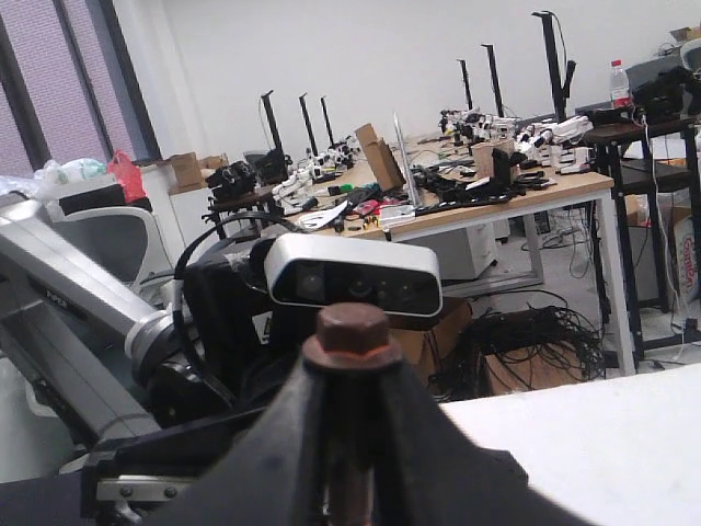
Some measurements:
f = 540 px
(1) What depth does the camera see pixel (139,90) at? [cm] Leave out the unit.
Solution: 465.3
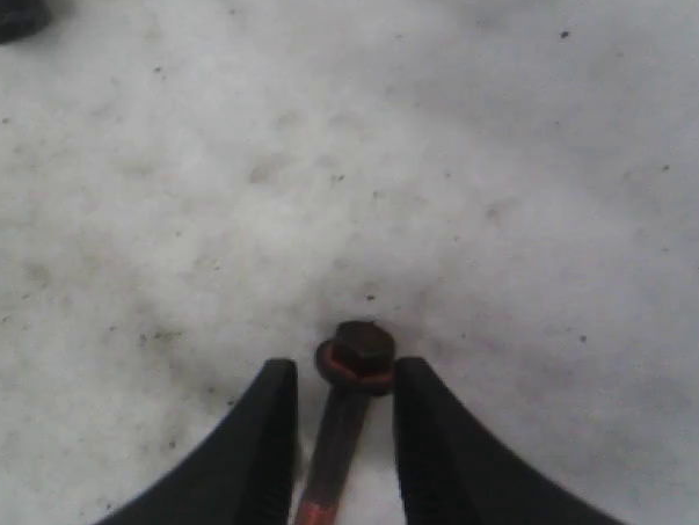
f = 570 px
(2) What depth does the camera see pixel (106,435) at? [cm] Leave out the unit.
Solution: 14.8
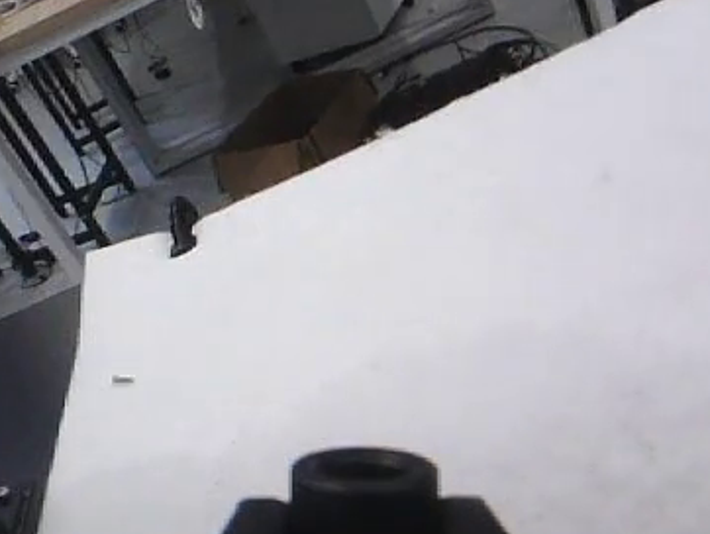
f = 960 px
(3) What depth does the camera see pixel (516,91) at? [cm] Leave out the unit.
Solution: 69.6
